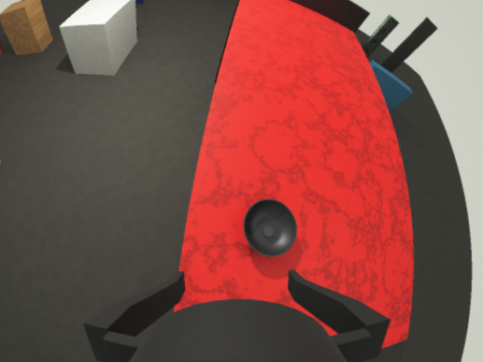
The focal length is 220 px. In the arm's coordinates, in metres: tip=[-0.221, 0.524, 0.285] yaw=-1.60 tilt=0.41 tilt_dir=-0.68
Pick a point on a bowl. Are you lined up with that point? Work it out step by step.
Bowl: pixel (273, 219)
Spot straight below the gripper: (200, 270)
Error right in the image ≈ 0.145 m
Error up in the image ≈ 0.100 m
Image right, in the arm's axes = (cos(yaw), sin(yaw)) = (cos(-1.60), sin(-1.60)) = (-0.029, -1.000)
Image up, in the arm's axes = (-sin(yaw), cos(yaw)) = (1.000, -0.029)
Move = error right × image right + error up × image up = 0.145 × (-0.029, -1.000) + 0.100 × (1.000, -0.029) = (0.096, -0.148) m
Goal = tip + move = (-0.221, 0.524) + (0.096, -0.148) = (-0.125, 0.376) m
Length of the move = √(0.096² + (-0.148)²) = 0.176 m
Lined up (within 0.02 m)? 0.176 ≥ 0.02, so no
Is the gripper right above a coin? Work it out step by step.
Coin: pixel (267, 231)
Spot straight below the gripper: (200, 270)
Error right in the image ≈ 0.130 m
Error up in the image ≈ 0.075 m
Image right, in the arm's axes = (cos(yaw), sin(yaw)) = (cos(-1.60), sin(-1.60)) = (-0.029, -1.000)
Image up, in the arm's axes = (-sin(yaw), cos(yaw)) = (1.000, -0.029)
Move = error right × image right + error up × image up = 0.130 × (-0.029, -1.000) + 0.075 × (1.000, -0.029) = (0.071, -0.132) m
Goal = tip + move = (-0.221, 0.524) + (0.071, -0.132) = (-0.150, 0.392) m
Length of the move = √(0.071² + (-0.132)²) = 0.150 m
Lined up (within 0.02 m)? 0.150 ≥ 0.02, so no
